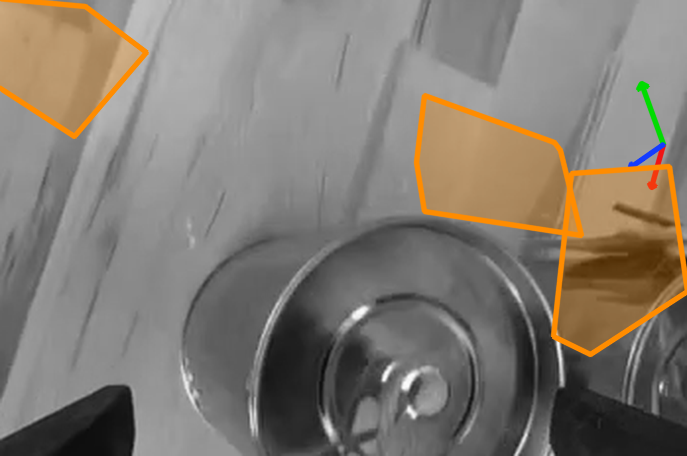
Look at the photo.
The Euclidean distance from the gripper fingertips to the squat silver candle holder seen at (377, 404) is 3.3 cm.
